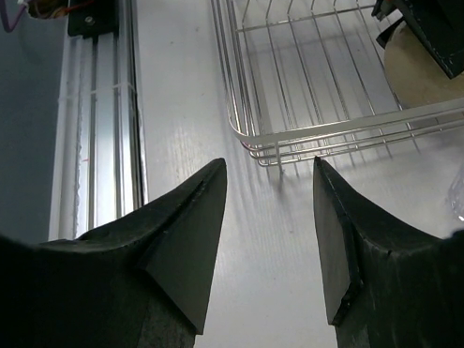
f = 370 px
What distance is the beige bowl near 418,83 from the robot's fingertips? I need it in cm. Round it.
27 centimetres.
The rack near 307,92 — how far ahead of the fingertips along the approach axis? I need it in cm. Round it.
23 centimetres.
how much to nudge the hand left or right for the rack near 307,92
I need it in cm. Round it.
Right 4 centimetres.
